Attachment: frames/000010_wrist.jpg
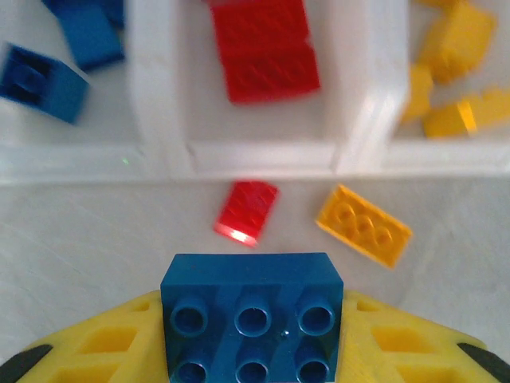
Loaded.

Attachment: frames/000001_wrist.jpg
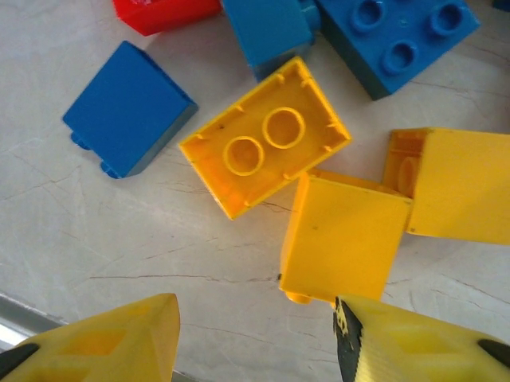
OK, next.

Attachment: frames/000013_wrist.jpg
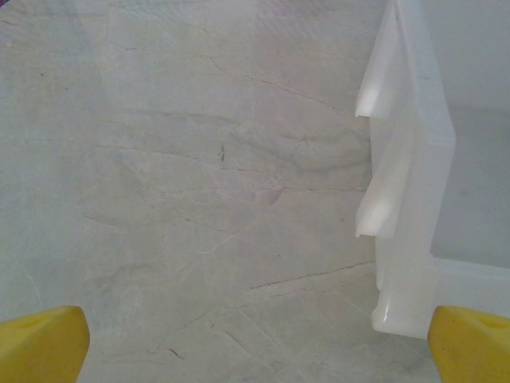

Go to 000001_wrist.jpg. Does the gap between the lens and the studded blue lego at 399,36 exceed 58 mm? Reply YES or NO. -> YES
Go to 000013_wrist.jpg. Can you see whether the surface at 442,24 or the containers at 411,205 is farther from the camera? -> surface at 442,24
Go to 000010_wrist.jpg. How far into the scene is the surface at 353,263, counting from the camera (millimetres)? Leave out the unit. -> 240
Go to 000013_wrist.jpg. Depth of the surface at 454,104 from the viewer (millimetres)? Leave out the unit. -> 232
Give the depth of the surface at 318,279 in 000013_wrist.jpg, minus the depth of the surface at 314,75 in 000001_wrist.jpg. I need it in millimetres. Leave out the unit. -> 36
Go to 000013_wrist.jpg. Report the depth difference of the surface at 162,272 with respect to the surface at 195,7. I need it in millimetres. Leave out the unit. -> -161
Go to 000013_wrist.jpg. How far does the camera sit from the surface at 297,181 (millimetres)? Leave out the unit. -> 189
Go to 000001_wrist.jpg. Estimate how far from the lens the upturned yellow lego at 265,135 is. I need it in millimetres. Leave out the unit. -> 101
